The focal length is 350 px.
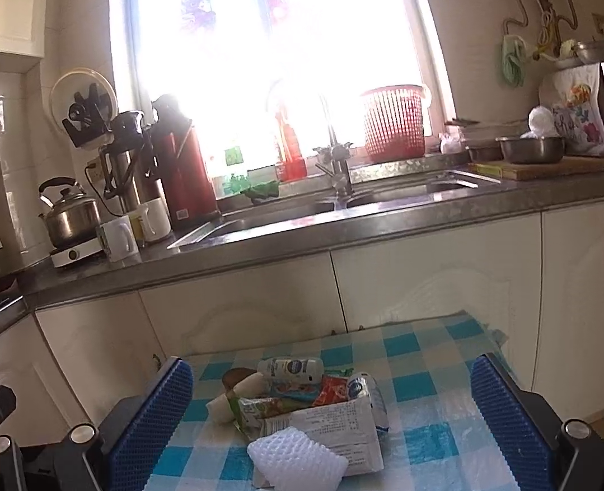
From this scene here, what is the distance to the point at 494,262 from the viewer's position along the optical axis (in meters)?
0.563

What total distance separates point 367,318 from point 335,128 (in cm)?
54.7

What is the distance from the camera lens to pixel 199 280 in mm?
635

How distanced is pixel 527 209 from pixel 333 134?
0.560 m

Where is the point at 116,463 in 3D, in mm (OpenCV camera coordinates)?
(-47, 51, 63)

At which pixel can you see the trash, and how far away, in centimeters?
[310, 413], 37.2 centimeters

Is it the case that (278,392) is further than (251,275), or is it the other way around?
(251,275)

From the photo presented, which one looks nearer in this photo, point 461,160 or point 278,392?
point 278,392

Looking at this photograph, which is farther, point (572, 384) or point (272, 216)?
point (272, 216)

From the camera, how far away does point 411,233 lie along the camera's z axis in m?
0.569

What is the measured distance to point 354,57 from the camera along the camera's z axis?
1.090 m

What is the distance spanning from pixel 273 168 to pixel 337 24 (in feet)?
1.926

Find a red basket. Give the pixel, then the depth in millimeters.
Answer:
(394, 122), 952 millimeters

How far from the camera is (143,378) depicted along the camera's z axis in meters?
0.723

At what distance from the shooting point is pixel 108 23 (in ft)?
3.229

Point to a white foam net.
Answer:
(296, 466)

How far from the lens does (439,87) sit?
3.432 feet

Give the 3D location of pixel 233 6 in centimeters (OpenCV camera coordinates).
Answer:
(-28.5, -92.1, 108.5)

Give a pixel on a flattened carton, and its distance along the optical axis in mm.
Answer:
(350, 430), 345 mm

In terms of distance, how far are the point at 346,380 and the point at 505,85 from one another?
1055mm

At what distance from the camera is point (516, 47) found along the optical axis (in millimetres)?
794
